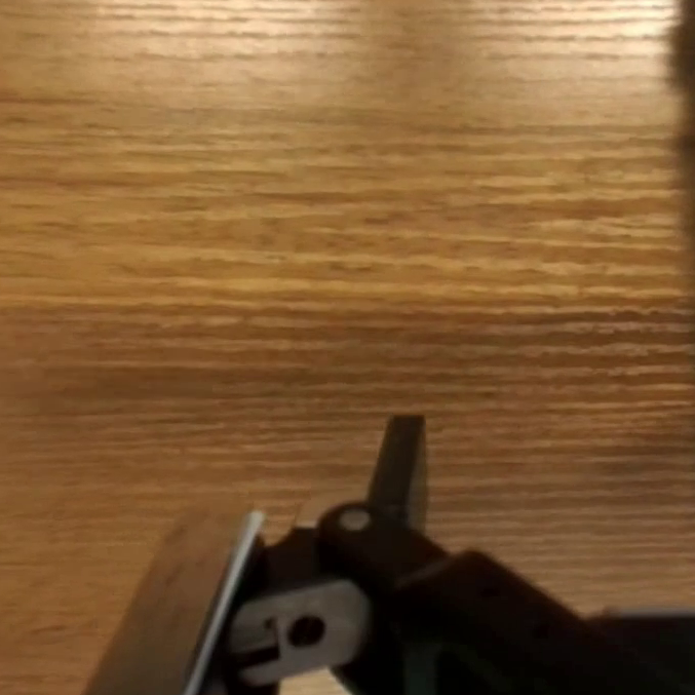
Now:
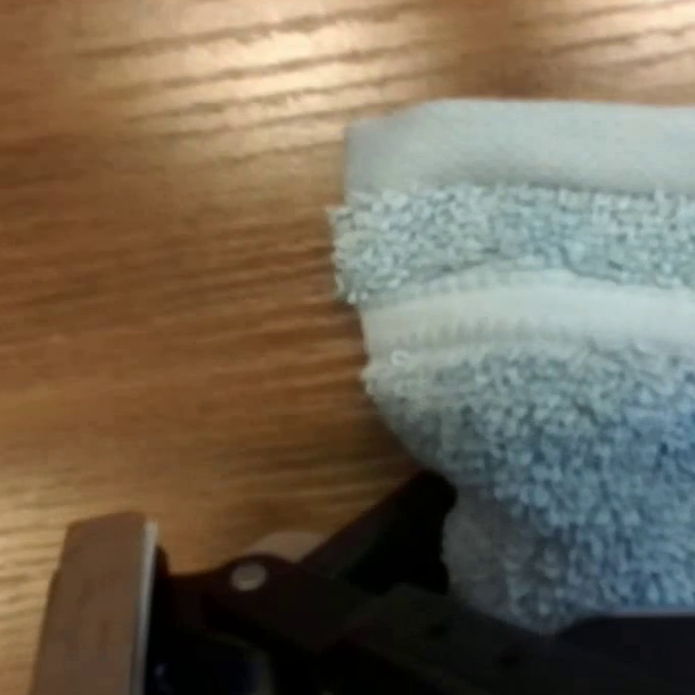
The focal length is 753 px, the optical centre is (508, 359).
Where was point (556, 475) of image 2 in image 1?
hidden
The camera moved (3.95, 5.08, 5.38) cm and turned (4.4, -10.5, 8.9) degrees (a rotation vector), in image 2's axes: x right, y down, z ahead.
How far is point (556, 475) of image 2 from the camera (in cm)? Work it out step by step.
Match in image 1: hidden, so can't triangulate
Depth by eye ≈ 12.7 cm
